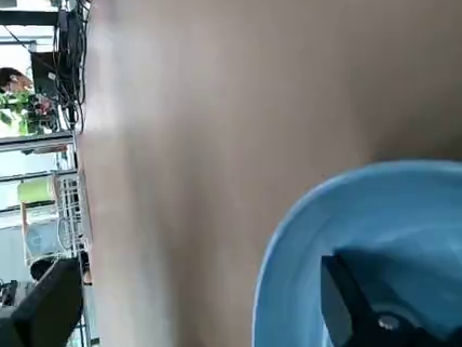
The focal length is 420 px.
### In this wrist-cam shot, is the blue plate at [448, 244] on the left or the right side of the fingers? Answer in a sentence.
To line up with the blue plate, the gripper must shift right.

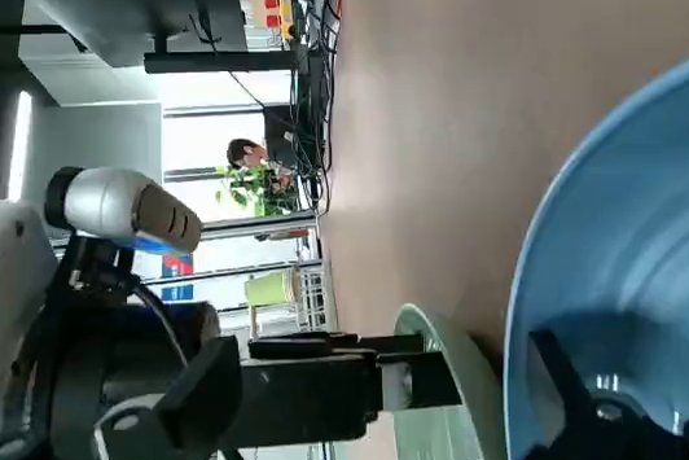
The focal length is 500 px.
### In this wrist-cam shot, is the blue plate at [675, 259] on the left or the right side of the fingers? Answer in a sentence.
To line up with the blue plate at [675, 259], the gripper must shift right.

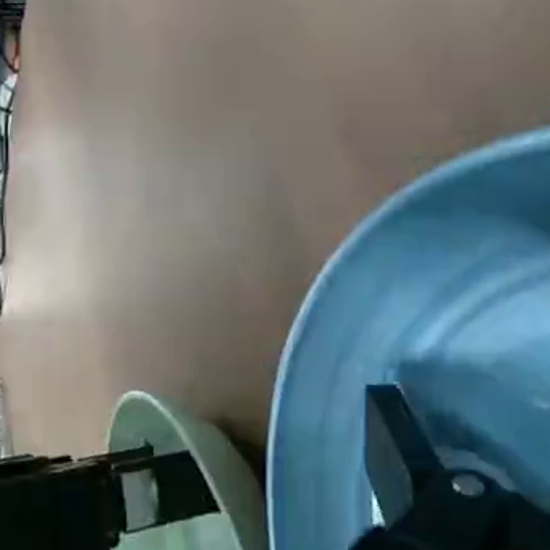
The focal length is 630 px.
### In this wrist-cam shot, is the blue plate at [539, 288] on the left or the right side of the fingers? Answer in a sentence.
To line up with the blue plate at [539, 288], the gripper must shift right.

